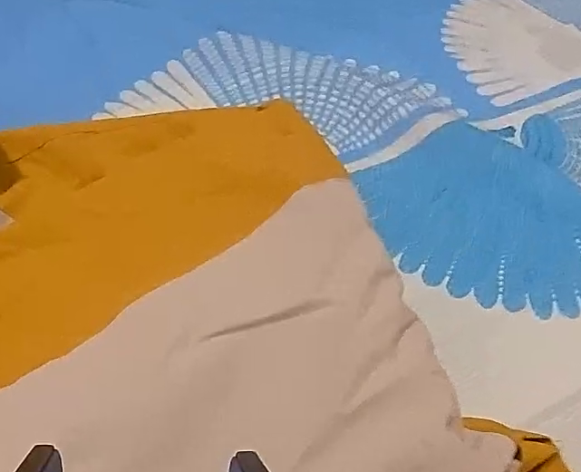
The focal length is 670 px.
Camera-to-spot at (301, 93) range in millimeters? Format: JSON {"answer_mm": 442}
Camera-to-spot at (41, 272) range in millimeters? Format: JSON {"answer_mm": 314}
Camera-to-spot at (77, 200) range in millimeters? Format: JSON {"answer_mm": 356}
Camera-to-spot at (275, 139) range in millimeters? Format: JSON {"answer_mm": 368}
